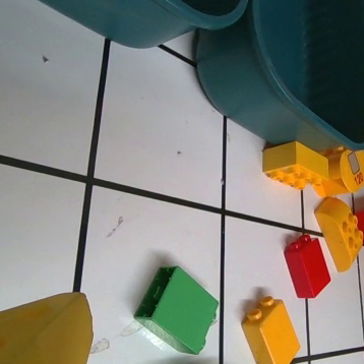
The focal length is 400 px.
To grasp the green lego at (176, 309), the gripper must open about forty-two millimetres.
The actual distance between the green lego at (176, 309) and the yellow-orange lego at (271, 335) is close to eighty-three millimetres.
